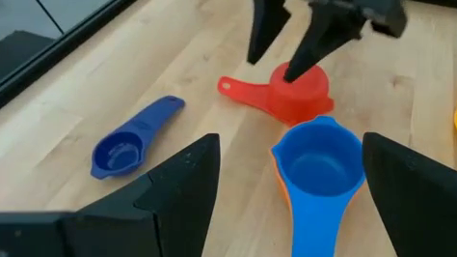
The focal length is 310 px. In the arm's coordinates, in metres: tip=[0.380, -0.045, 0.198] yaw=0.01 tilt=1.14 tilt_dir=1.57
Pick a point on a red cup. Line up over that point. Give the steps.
Red cup: at (292, 95)
Where the gripper would land: below the picture
Gap right in the picture: about 0.025 m
Gap up in the picture: about 0.190 m
Picture right, in the arm's axes = (cos(yaw), sin(yaw)) = (cos(0.01), sin(0.01)) = (1.000, 0.010)
Picture up, in the arm's axes = (-sin(yaw), cos(yaw)) = (-0.010, 1.000)
Move = gap right * picture right + gap up * picture up = 0.025 * (1.000, 0.010) + 0.190 * (-0.010, 1.000) = (0.023, 0.190) m
Target = tip + move = (0.380, -0.045) + (0.023, 0.190) = (0.403, 0.145) m
Distance to move = sqrt(0.023^2 + 0.190^2) = 0.191 m
Lined up before moving (within 0.02 m)? 0.191 >= 0.02, so no
